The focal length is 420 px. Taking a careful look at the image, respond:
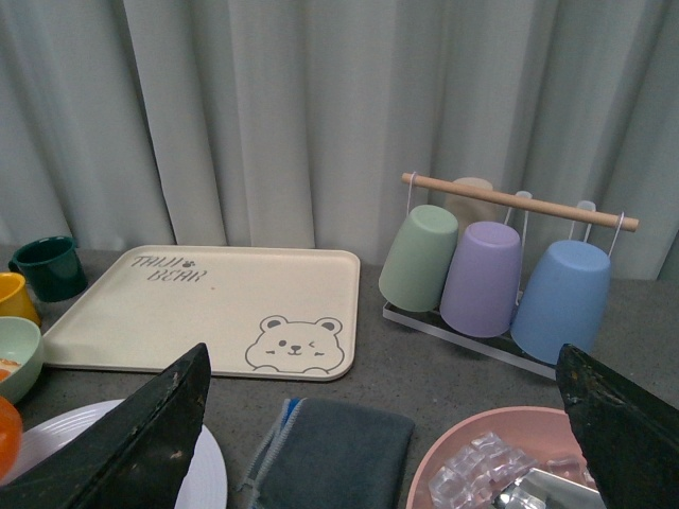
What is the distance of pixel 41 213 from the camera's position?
2.253 feet

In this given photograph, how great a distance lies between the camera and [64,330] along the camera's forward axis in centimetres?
54.0

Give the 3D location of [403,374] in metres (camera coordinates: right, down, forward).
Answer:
(0.071, 0.129, 0.473)

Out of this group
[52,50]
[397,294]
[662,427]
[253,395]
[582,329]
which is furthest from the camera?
[52,50]

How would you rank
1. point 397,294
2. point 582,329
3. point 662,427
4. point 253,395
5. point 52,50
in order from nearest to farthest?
point 662,427 → point 582,329 → point 253,395 → point 397,294 → point 52,50

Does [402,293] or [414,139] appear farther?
[414,139]

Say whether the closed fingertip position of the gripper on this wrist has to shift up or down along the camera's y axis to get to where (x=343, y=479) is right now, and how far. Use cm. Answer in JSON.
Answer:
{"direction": "down", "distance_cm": 16.1}

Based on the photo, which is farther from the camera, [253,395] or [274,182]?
[274,182]

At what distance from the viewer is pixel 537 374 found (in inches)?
18.60

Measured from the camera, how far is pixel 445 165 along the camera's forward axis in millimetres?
621

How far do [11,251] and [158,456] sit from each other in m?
0.828

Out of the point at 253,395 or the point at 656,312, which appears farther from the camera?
the point at 656,312

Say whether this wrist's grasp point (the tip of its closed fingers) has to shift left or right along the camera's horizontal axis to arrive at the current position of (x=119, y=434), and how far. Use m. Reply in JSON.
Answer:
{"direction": "left", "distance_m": 0.043}

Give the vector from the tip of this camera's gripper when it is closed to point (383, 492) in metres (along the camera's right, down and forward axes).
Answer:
(0.027, 0.166, 0.239)

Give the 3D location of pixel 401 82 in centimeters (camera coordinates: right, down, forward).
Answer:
(7.7, -22.3, 52.8)

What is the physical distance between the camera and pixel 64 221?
713 millimetres

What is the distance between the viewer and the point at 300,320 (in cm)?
55.3

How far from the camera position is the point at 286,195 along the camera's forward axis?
0.630 meters

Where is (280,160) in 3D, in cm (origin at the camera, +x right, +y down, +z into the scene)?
(-8.4, -14.0, 59.6)

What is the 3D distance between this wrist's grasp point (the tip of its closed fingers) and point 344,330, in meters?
0.440

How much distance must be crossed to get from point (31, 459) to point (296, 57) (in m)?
0.513

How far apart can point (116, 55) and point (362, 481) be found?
22.70 inches

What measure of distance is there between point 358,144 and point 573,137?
290mm

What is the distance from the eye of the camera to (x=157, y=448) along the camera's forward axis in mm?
74

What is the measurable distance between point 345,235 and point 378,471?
382 mm

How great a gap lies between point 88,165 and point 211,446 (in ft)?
1.586

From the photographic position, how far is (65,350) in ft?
1.674
